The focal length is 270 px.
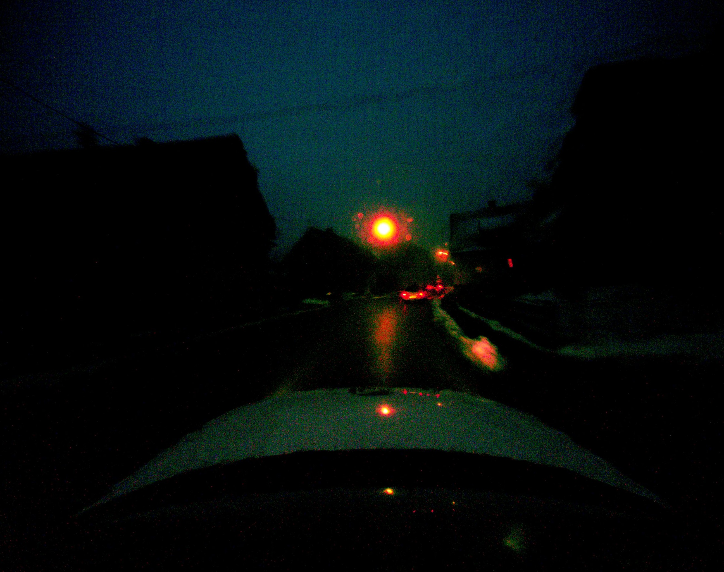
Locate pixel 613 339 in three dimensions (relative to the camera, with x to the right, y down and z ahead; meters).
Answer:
(4.55, 1.01, 5.00)

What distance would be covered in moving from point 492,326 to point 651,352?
13.1 feet

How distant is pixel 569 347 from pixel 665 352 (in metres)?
1.45

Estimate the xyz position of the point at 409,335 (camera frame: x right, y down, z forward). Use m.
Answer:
(1.31, 1.54, 8.28)

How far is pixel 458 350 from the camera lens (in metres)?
5.87

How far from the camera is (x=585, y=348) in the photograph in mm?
5023

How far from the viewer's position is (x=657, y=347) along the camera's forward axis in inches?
191

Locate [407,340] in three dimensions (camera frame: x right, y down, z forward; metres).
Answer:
(1.12, 1.53, 7.56)

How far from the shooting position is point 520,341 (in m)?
6.47

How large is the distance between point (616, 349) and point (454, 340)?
2979 millimetres

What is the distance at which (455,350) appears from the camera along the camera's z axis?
612cm

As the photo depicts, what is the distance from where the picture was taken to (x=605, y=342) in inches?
195

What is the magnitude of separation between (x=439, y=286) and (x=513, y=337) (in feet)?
86.1

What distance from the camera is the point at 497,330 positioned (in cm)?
796

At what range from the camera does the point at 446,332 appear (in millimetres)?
7936

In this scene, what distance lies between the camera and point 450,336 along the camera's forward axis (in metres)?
7.26
